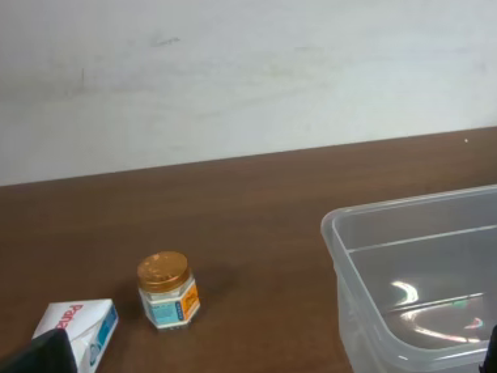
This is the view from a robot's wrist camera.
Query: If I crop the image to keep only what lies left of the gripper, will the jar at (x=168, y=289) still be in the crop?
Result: Yes
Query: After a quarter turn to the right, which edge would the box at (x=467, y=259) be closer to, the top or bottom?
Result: Bottom
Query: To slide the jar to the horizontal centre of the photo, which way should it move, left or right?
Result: Right
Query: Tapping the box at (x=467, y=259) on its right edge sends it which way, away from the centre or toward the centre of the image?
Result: Toward the centre
